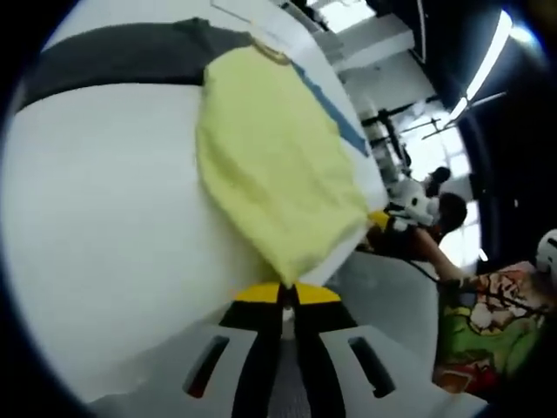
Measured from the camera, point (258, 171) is 7 in away.
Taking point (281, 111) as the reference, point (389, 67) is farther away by 115 in.
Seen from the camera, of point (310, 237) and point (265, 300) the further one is point (310, 237).
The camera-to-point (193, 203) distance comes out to 5 in.
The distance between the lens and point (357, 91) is 146 in.
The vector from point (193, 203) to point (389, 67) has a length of 209 in.
